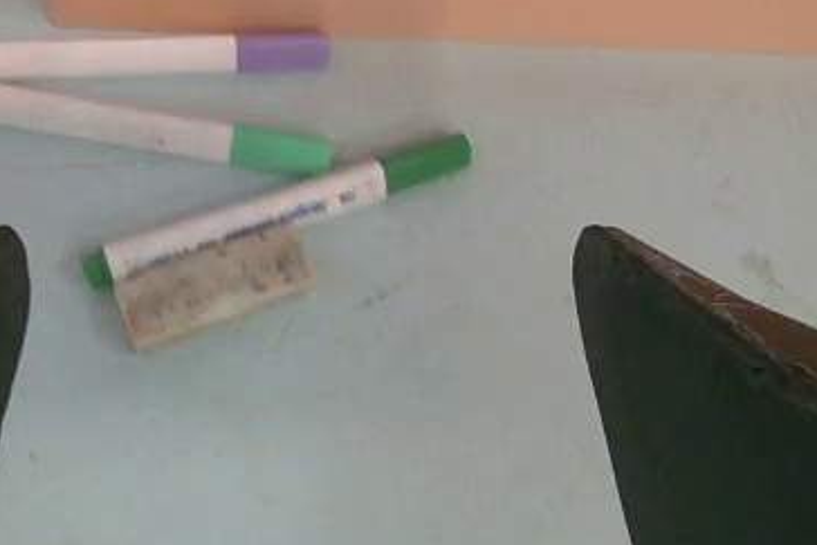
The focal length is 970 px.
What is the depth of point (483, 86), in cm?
32.5
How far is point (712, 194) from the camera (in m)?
0.31
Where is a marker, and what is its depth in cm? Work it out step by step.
Location: (366, 180)
Edges: (87, 274), (469, 150)
Apparent span = sqrt((469 - 87)^2 + (274 - 150)^2) = 402 px
Actual span ≈ 12.1 cm
Depth = focal length * actual span / apparent span = 970 * 12.1 / 402 = 29.2 cm
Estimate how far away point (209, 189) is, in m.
0.30
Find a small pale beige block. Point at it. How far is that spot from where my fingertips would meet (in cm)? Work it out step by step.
Where the fingertips would meet: at (293, 253), depth ≈ 14.9 cm
Small pale beige block: at (182, 297), depth ≈ 26.9 cm
Forward = object depth - fingertip depth = 26.9 - 14.9 = 12.0 cm
Right of the fingertips ≈ -3.2 cm
Down from the fingertips ≈ 2.7 cm
Straight-line distance = sqrt(forward^2 + right^2 + down^2) = sqrt(12.0^2 + (-3.2)^2 + 2.7^2) = 12.7 cm
